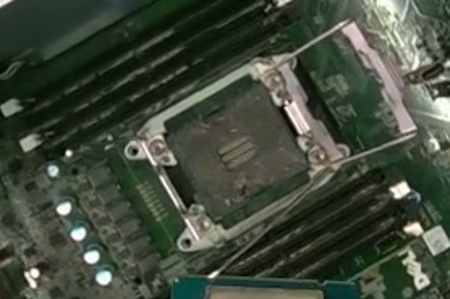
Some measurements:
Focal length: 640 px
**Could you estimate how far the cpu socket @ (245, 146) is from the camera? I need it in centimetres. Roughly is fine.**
That's 34 cm.

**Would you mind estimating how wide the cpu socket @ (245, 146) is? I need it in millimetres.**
About 87 mm, judging by the image.

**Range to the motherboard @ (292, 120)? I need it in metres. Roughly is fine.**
Around 0.34 m.

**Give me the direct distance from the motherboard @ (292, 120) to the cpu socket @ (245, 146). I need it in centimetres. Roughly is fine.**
~3 cm

